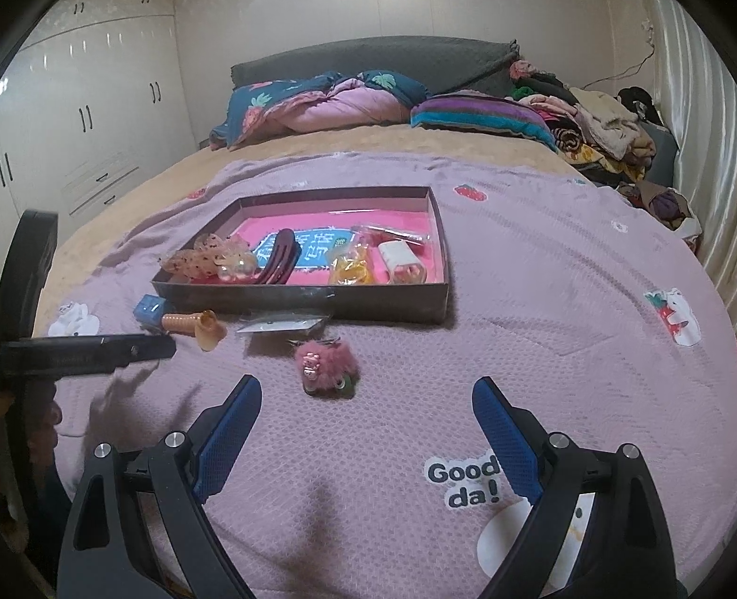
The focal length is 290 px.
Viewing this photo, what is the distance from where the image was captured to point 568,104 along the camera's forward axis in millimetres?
1049

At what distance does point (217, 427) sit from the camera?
7.5cm

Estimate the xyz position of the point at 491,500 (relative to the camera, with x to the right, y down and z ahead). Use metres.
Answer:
(0.071, 0.116, 0.126)

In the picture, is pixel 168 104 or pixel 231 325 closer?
pixel 231 325

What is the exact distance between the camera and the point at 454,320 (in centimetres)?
23.2

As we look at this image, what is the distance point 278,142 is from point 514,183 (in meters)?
1.036

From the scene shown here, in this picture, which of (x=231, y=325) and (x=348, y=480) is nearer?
(x=348, y=480)

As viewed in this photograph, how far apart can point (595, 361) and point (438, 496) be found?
16.6cm

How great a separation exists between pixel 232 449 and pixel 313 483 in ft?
0.291

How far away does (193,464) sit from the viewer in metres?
0.060

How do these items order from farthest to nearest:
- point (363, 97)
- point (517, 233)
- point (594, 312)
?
point (363, 97) → point (517, 233) → point (594, 312)

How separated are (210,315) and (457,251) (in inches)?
10.31

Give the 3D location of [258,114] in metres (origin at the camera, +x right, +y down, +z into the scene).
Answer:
(-0.511, -0.865, 1.073)

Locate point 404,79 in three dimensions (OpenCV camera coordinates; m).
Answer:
(0.169, -1.022, 1.051)

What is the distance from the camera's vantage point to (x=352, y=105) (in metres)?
1.111

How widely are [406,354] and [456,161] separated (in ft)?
1.774

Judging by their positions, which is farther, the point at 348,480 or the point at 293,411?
the point at 293,411

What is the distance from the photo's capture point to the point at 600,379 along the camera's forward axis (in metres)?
0.166

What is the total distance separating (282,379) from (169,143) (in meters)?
2.928

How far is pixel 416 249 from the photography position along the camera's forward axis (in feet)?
1.022

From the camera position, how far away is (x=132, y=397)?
185 mm

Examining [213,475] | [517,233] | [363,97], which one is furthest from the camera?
[363,97]

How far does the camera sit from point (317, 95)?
1084 mm
